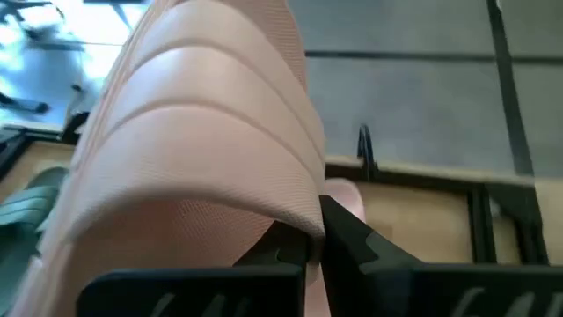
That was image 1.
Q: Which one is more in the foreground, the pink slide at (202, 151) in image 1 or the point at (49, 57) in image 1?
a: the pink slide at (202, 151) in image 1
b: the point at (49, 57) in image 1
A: a
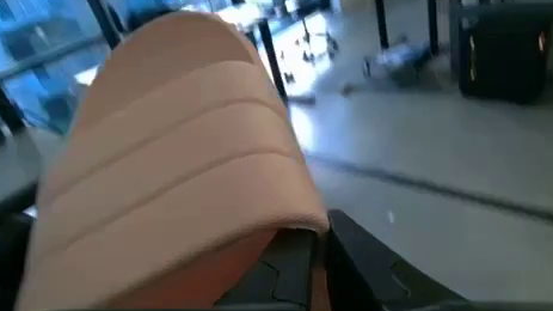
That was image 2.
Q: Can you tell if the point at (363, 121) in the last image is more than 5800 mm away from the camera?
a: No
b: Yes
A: a
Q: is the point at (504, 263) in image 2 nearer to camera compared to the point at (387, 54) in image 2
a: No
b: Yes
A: b
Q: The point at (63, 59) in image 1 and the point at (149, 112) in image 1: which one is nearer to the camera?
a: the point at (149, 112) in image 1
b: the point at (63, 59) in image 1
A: a
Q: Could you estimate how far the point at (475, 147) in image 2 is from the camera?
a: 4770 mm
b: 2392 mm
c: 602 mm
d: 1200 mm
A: b
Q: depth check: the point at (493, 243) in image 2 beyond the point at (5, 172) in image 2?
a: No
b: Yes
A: b
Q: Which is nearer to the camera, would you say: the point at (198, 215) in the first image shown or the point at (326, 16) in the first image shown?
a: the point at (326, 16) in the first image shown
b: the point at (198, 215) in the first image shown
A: b
